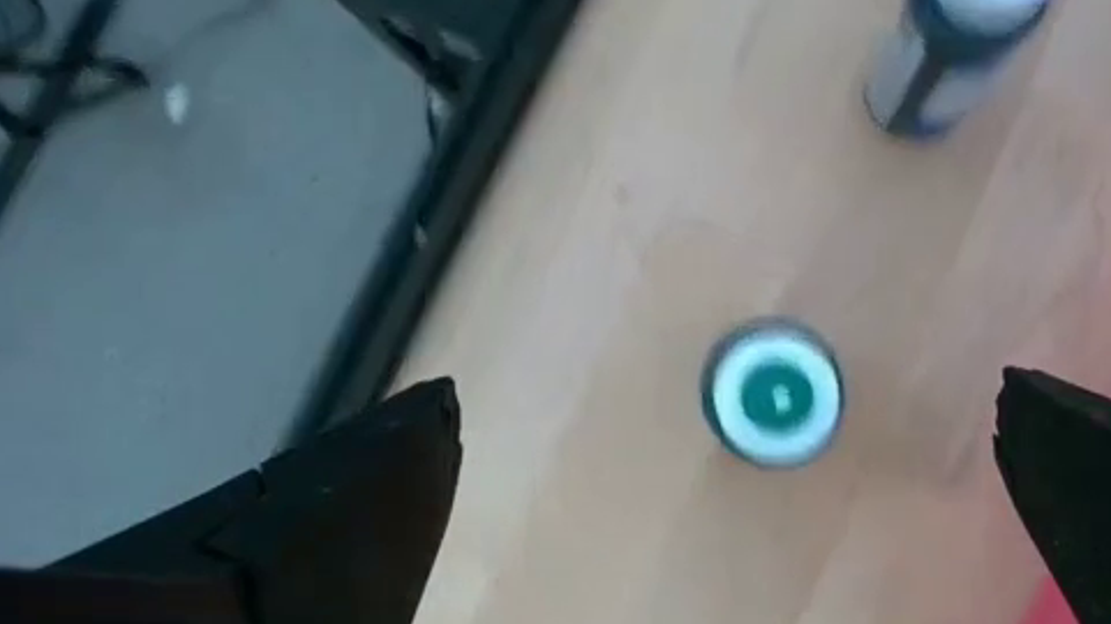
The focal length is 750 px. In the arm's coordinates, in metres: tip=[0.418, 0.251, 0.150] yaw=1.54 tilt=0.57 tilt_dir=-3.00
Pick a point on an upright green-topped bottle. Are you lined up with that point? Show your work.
Upright green-topped bottle: pixel (774, 396)
Going straight down, the gripper lands at: (728, 402)
Error right in the picture ≈ 0.009 m
Error up in the picture ≈ 0.001 m
Picture right, in the arm's axes = (cos(yaw), sin(yaw)) = (cos(1.54), sin(1.54)) = (0.031, 1.000)
Picture up, in the arm's axes = (-sin(yaw), cos(yaw)) = (-1.000, 0.031)
Move = error right · picture right + error up · picture up = 0.009 · (0.031, 1.000) + 0.001 · (-1.000, 0.031) = (-0.001, 0.009) m
New position = tip + move = (0.418, 0.251) + (-0.001, 0.009) = (0.417, 0.260) m
Length of the move = √((-0.001)² + 0.009²) = 0.009 m
Lined up (within 0.02 m)? 0.009 < 0.02, so yes
